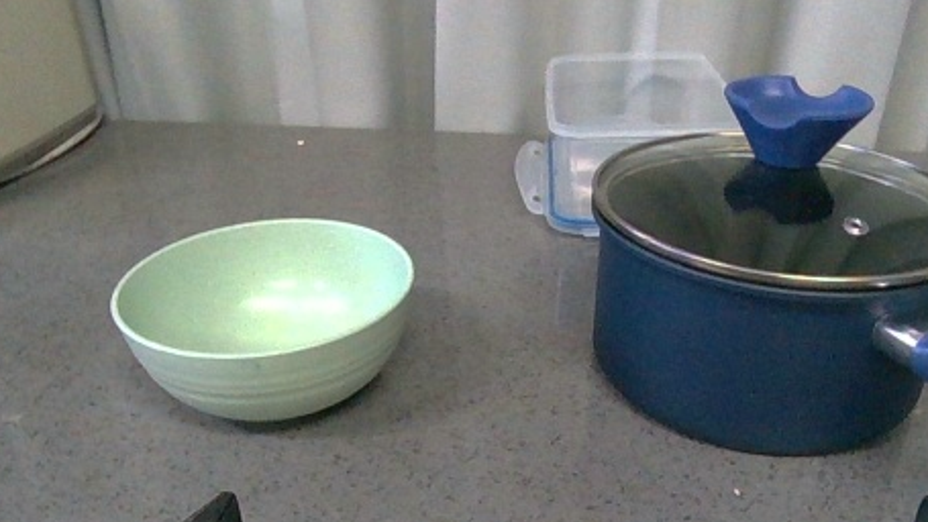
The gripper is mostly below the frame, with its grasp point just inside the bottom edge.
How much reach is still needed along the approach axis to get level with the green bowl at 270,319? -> About 29.7 centimeters.
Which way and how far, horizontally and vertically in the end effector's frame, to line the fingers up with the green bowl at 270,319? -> Left 12.7 centimeters, down 13.7 centimeters.
